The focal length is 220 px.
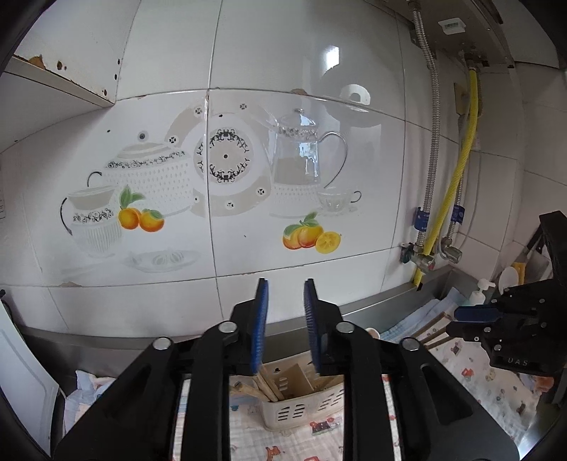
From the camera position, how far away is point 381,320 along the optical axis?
43.5 centimetres

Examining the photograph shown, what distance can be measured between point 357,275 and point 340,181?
0.185 meters

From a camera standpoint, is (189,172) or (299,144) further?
(299,144)

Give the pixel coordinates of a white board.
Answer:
(21,372)

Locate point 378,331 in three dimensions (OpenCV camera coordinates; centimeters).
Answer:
(22.2, 24.4, 45.0)

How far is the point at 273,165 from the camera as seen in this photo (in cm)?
27.3

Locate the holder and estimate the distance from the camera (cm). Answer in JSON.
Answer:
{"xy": [301, 401], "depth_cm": 20.3}

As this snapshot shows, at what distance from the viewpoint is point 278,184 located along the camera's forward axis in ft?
0.929

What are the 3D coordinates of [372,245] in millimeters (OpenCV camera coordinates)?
(161, 29, 382)

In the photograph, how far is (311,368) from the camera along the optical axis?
281 mm

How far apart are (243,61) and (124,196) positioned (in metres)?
0.225

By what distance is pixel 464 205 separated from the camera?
1.585 feet

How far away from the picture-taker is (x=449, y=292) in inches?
20.03

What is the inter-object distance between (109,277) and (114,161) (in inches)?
6.40

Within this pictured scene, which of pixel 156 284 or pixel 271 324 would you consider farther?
pixel 271 324

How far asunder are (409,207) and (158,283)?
46.3cm

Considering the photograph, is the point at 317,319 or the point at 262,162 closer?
the point at 317,319

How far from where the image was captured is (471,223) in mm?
462

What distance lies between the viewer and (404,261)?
426mm
